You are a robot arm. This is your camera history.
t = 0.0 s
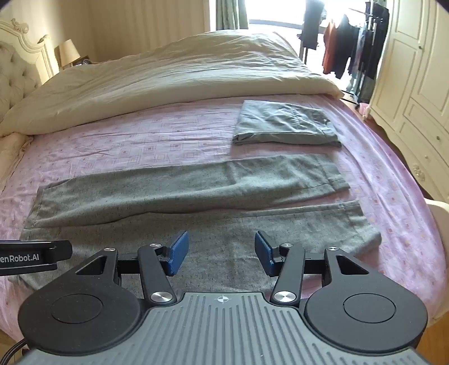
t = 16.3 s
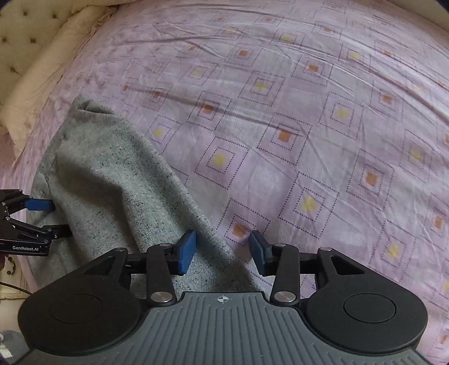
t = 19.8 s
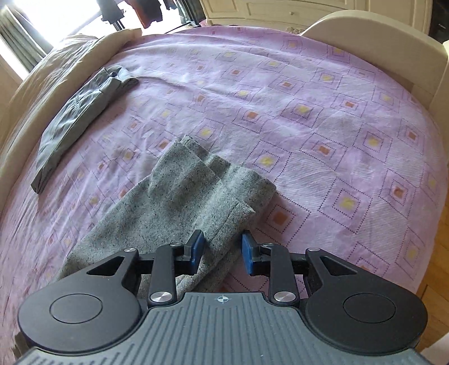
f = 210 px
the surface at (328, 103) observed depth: 20.4 cm
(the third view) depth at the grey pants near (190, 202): 16.7 cm
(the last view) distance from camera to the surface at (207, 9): 133.5 cm
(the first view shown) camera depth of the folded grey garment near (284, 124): 57.8 cm
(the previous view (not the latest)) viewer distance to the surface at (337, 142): 15.3 cm
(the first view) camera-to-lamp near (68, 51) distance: 120.4 cm
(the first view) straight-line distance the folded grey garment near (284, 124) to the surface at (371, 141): 34.4 cm
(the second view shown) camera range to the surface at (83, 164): 17.1 cm
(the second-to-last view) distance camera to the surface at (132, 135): 17.5 cm
